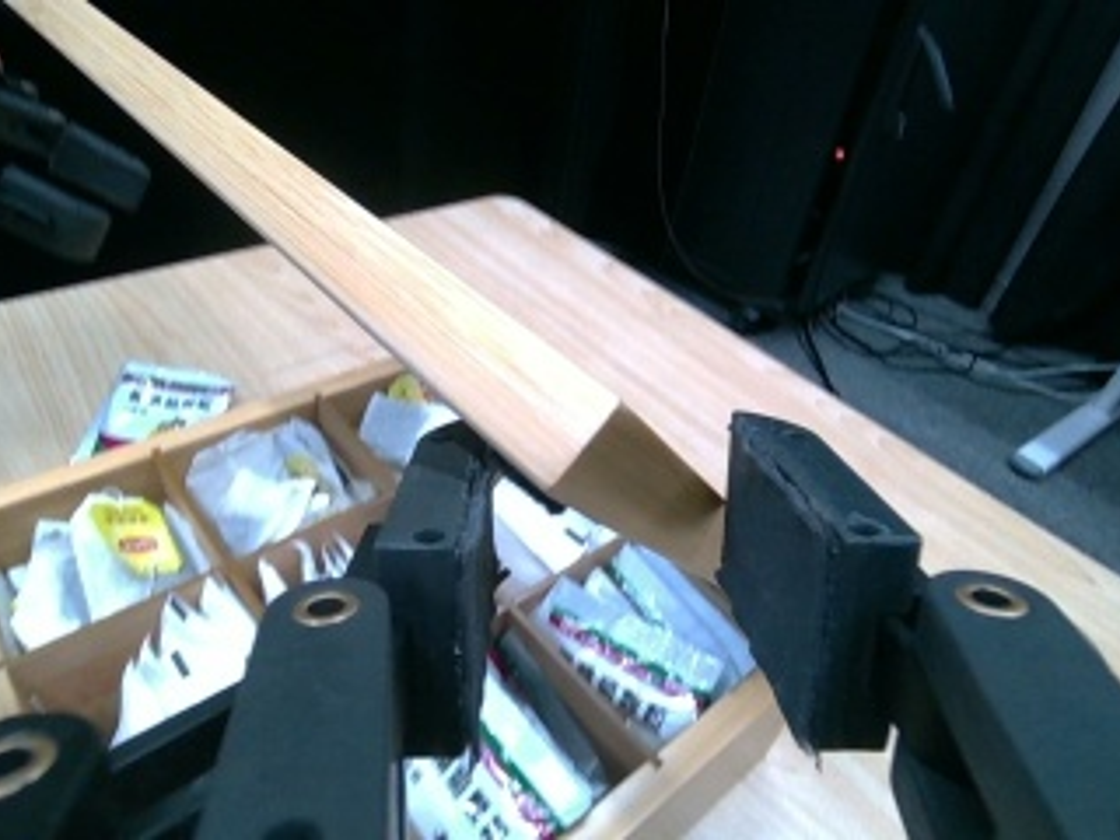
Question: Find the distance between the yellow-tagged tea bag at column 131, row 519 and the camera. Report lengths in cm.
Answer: 27.9

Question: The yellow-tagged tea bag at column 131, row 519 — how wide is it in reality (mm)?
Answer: 21

